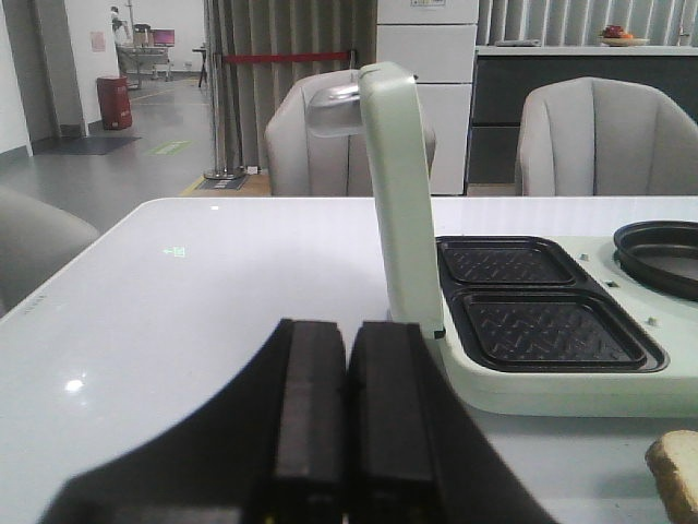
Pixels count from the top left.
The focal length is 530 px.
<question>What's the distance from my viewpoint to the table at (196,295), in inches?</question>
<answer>From the viewpoint of this photo, the table at (196,295) is 23 inches away.</answer>
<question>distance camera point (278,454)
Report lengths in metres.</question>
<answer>Along the camera's viewing axis, point (278,454) is 0.08 metres out.</answer>
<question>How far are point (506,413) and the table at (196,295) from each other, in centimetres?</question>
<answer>The direct distance between point (506,413) and the table at (196,295) works out to 36 centimetres.</answer>
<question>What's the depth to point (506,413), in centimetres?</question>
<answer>The estimated depth of point (506,413) from the camera is 36 centimetres.</answer>
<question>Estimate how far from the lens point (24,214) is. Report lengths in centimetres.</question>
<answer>Point (24,214) sits 69 centimetres from the camera.</answer>
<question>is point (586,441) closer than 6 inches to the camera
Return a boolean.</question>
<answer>False</answer>
